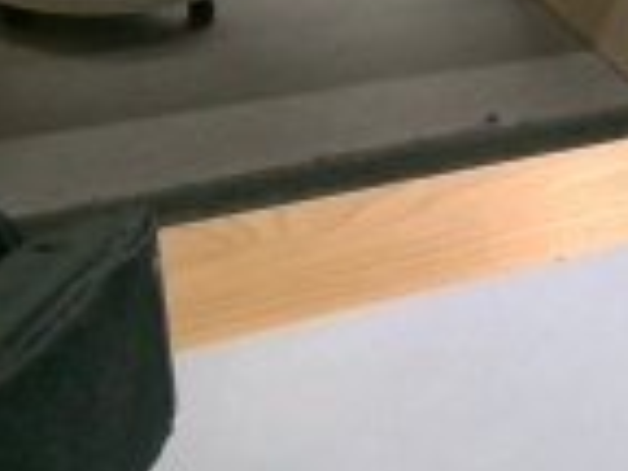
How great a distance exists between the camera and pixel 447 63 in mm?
1781

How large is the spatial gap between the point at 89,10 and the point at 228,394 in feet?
5.195

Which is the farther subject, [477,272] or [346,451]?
[477,272]

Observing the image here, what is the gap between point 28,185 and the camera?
1512 millimetres

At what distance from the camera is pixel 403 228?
42.5cm

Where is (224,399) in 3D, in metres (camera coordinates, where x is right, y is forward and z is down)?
(-0.028, 0.331, 0.054)

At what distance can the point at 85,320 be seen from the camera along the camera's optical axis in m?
0.082

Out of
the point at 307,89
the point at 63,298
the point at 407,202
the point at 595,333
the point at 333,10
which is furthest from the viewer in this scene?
the point at 333,10

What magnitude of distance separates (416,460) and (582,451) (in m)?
0.054

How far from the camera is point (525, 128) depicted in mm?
1598

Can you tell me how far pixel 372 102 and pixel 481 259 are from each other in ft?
4.239

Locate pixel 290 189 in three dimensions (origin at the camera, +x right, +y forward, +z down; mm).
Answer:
(-30, 1486, -72)

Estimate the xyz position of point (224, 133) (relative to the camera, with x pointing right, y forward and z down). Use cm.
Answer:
(-13.9, 161.2, -17.1)

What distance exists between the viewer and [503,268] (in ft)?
1.317

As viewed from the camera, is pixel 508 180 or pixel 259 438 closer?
pixel 259 438

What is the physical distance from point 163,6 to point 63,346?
1.832 m

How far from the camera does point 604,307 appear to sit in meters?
0.353

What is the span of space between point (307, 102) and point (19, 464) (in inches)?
63.97

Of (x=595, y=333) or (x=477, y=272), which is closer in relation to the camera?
(x=595, y=333)

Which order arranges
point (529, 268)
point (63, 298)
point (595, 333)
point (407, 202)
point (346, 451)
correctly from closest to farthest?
1. point (63, 298)
2. point (346, 451)
3. point (595, 333)
4. point (529, 268)
5. point (407, 202)

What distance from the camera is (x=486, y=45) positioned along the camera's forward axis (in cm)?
183.0

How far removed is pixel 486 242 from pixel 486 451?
0.131 m

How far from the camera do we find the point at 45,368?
76 mm
